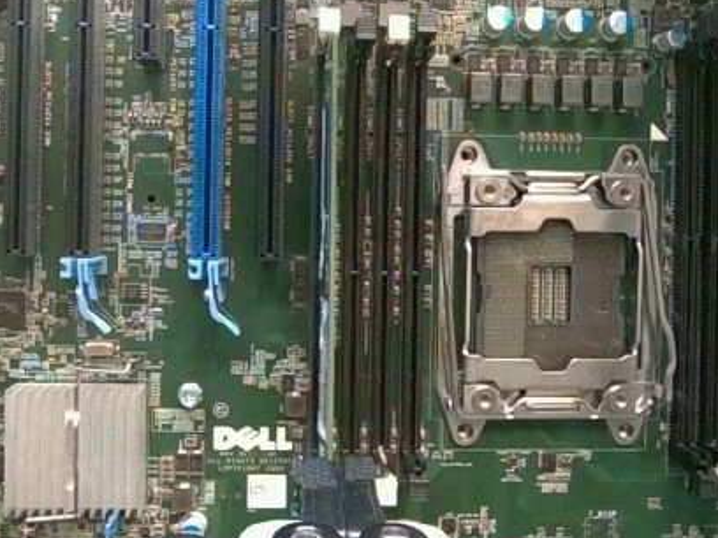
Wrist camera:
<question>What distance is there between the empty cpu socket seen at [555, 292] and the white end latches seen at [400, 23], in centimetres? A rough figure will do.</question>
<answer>~11 cm.</answer>
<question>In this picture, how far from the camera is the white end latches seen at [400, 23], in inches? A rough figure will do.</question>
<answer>~9 in.</answer>
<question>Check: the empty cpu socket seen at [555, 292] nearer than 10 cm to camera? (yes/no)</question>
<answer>No.</answer>
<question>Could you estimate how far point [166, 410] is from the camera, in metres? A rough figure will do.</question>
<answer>~0.23 m.</answer>
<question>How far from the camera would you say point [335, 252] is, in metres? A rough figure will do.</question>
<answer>~0.23 m.</answer>
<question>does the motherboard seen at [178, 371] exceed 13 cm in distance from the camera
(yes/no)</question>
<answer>Yes.</answer>
